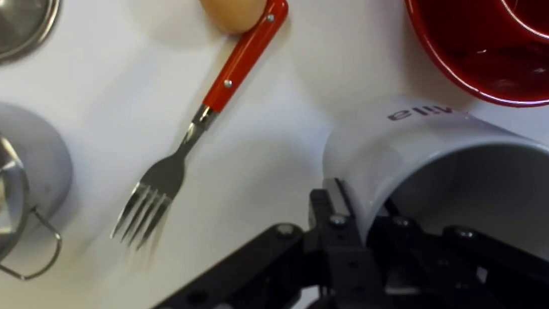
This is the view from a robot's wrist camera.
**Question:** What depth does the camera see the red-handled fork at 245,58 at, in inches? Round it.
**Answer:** around 10 in

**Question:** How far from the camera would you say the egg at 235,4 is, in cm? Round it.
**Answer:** around 22 cm

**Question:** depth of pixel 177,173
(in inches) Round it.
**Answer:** around 10 in

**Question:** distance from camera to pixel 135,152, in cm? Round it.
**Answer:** around 26 cm

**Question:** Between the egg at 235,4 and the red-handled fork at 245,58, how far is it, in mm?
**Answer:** around 37 mm

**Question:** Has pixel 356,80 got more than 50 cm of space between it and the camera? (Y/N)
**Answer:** N

